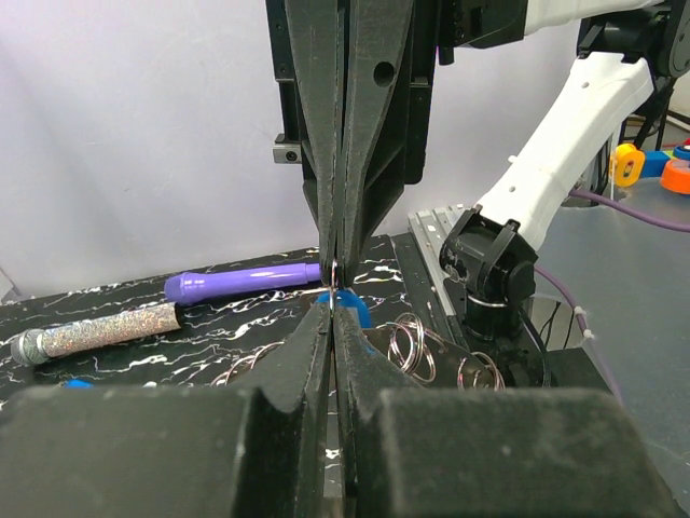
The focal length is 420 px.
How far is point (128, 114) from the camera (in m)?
0.60
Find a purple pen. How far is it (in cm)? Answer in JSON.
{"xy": [188, 288], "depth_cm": 62.0}
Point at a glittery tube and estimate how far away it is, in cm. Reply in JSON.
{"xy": [84, 335], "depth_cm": 58.0}
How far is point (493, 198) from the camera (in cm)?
42.9
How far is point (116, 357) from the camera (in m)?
0.58
